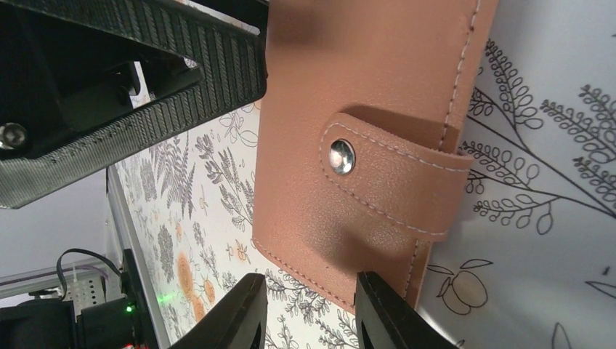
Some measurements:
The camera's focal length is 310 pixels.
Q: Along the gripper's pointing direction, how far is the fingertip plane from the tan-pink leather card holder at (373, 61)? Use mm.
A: 11 mm
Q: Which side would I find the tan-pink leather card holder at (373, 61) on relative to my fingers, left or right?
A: right
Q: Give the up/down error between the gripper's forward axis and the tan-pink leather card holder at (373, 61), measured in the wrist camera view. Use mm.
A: up by 64 mm
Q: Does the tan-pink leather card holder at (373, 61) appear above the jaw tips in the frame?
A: yes
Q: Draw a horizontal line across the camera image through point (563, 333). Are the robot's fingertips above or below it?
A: above
